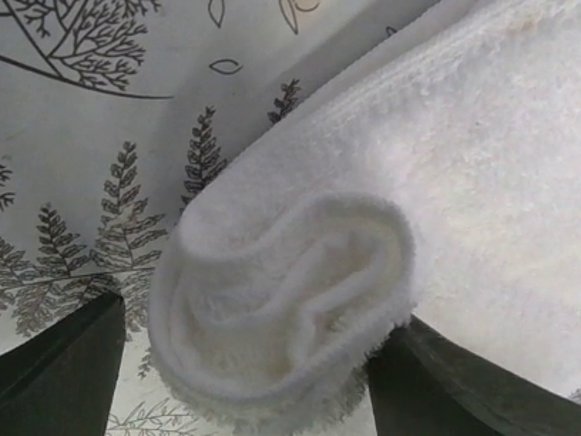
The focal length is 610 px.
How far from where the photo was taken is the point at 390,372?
11.9 cm

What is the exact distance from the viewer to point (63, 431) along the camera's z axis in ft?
0.332

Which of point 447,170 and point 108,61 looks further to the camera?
point 447,170

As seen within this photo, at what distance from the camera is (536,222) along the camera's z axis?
0.187m

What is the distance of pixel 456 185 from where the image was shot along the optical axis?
161mm

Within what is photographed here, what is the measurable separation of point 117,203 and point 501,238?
0.371 feet

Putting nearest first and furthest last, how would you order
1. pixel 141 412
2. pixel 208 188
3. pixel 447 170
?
pixel 208 188 < pixel 447 170 < pixel 141 412

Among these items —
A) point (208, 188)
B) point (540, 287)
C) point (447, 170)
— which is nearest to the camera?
point (208, 188)

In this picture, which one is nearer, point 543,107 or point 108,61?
point 108,61

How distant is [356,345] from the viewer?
0.430 ft

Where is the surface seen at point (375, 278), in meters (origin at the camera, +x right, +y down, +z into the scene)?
(0.018, 0.013, 0.132)

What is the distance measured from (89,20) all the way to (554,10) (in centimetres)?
10.3

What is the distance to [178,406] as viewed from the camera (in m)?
0.188

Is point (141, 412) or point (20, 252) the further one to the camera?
point (141, 412)

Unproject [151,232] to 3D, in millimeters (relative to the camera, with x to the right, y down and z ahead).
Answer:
(-32, 3, 139)

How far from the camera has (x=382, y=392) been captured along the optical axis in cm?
12.7

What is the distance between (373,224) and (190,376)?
5.2 cm

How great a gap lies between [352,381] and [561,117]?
0.089m

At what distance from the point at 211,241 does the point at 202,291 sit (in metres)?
0.011

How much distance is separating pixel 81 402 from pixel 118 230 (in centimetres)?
3.8

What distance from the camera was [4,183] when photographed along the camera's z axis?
0.113 m

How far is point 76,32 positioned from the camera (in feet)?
0.337

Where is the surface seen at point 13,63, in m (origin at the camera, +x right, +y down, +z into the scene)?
(-0.047, -0.026, 0.101)
